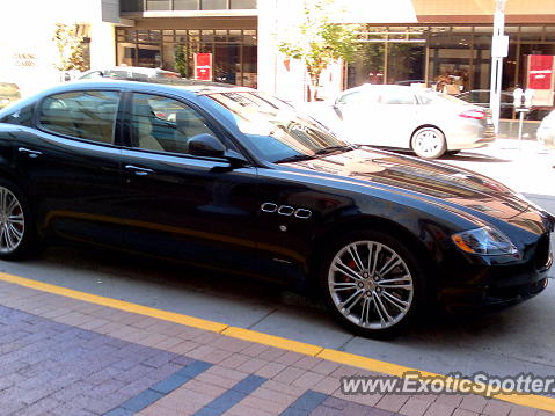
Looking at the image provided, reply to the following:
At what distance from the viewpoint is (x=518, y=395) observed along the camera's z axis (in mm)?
4048

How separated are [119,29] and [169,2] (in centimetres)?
294

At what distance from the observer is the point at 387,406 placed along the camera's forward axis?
150 inches

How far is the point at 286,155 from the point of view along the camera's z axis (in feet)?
17.9

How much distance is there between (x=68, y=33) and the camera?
93.1 ft

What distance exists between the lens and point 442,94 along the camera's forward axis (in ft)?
52.8

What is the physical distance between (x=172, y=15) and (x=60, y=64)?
5.12 metres

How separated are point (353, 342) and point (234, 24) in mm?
23086

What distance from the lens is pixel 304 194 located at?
4.98m

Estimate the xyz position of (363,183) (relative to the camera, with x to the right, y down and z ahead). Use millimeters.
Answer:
(567, -161, 4965)

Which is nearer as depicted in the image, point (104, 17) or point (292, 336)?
point (292, 336)

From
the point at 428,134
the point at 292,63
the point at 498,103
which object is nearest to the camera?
the point at 428,134

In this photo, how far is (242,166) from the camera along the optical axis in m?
5.24

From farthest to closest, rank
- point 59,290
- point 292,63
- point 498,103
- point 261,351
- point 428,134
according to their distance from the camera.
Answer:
1. point 292,63
2. point 498,103
3. point 428,134
4. point 59,290
5. point 261,351

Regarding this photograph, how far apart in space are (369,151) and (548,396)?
2804mm

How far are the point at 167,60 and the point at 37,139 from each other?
22.5 m

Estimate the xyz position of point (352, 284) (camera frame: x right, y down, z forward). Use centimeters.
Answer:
(49, 50, 486)

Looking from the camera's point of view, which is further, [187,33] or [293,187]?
[187,33]

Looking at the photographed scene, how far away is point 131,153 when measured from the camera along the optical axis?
5.69m

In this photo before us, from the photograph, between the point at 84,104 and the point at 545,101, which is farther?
the point at 545,101

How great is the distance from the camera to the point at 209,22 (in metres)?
27.0

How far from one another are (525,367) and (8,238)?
14.1 feet

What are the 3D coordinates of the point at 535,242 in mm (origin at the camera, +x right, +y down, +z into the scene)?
(1656, 223, 4849)
